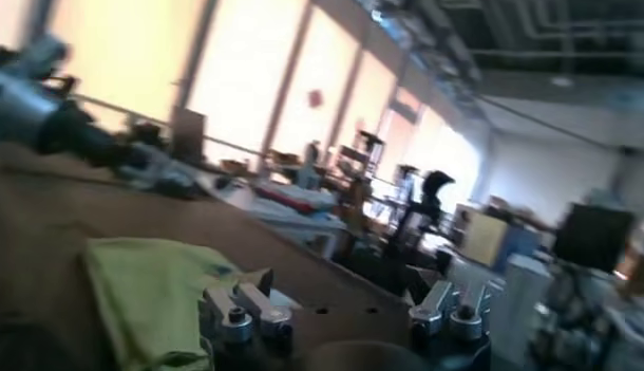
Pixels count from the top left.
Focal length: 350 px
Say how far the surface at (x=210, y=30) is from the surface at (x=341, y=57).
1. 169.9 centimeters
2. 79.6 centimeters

1

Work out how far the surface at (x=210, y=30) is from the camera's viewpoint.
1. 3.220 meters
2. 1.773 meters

1

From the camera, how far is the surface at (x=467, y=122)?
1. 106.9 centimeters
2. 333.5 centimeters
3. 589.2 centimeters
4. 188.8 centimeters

3

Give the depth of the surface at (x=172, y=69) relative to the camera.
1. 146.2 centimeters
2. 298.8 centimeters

2

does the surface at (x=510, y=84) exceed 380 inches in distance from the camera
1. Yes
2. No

2

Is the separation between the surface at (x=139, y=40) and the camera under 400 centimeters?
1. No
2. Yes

2

